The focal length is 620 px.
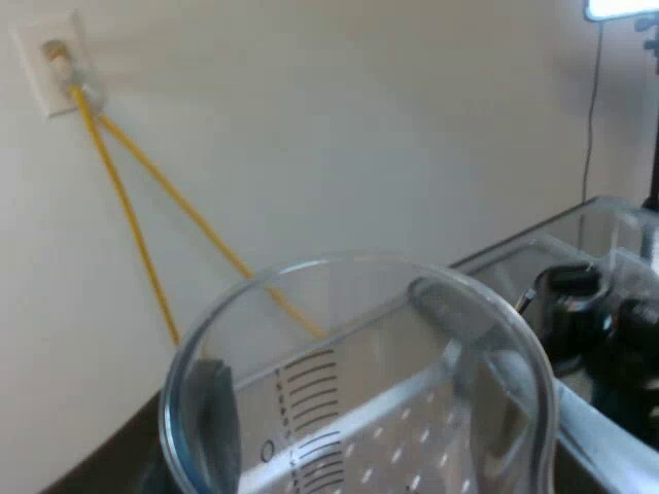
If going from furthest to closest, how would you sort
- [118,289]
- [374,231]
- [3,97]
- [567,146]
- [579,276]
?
1. [567,146]
2. [374,231]
3. [118,289]
4. [3,97]
5. [579,276]

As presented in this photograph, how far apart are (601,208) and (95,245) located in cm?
71.9

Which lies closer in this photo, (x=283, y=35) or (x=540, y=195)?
(x=283, y=35)

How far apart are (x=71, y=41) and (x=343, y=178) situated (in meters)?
0.445

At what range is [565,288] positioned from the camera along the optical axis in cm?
29.3

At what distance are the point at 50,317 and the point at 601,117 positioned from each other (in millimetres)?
1113

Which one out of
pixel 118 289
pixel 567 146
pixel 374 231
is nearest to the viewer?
pixel 118 289

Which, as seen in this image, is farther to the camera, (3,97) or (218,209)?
(218,209)

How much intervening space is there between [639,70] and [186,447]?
1.457 meters

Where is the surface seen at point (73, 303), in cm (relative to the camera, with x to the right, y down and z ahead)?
(-37.3, 5.7, 88.9)

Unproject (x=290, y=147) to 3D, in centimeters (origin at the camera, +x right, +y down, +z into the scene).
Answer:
(-7.3, -18.0, 97.6)

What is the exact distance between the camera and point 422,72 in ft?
3.422

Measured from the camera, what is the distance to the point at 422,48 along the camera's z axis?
102.4cm

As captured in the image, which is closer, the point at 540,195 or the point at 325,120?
the point at 325,120

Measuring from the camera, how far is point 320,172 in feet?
3.337

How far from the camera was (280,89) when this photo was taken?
93.2 centimetres

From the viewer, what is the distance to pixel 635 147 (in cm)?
139.5

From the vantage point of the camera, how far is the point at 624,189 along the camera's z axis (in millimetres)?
1425

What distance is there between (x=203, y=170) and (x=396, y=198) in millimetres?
360

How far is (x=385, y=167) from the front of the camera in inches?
42.42

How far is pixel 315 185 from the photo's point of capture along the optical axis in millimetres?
1021

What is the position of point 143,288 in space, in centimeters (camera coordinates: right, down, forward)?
(-28.9, 3.9, 93.3)

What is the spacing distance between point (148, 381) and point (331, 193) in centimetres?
41.9
